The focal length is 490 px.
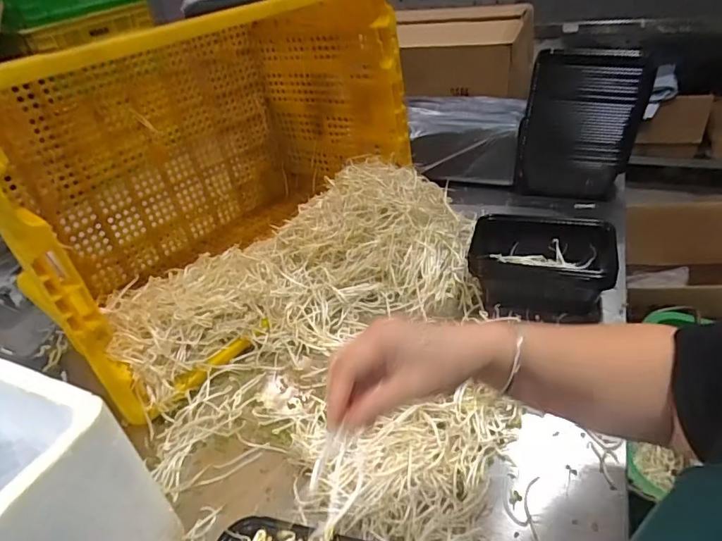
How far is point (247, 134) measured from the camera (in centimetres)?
95.5

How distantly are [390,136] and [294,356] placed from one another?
401 mm

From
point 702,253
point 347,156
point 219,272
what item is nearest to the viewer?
point 219,272

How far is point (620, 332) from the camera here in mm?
359

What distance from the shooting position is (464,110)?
0.972 m

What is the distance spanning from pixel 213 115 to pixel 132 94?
0.149m

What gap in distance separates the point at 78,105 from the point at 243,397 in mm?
492

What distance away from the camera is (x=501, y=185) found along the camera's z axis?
96.0 cm

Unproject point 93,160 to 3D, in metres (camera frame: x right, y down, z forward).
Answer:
(-0.409, -0.168, 0.751)

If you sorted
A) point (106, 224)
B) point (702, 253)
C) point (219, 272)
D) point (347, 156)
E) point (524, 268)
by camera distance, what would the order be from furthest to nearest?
point (702, 253), point (347, 156), point (106, 224), point (219, 272), point (524, 268)

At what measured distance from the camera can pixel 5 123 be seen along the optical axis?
2.136 ft

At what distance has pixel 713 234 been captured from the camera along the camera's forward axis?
131.4 centimetres

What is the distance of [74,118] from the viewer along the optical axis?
2.344ft

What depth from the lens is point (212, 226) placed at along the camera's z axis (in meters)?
0.939

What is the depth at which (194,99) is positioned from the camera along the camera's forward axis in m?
0.857

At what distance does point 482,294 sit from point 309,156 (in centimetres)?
47.0

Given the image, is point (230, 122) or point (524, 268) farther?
point (230, 122)

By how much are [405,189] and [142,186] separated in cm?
43.8

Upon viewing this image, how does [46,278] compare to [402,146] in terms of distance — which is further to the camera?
[402,146]

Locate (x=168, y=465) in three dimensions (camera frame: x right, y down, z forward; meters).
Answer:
(-0.209, 0.212, 0.532)

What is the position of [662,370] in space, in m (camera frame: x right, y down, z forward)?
(0.213, 0.071, 0.348)

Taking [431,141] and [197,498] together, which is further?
[431,141]

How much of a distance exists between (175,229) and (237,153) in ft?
0.639
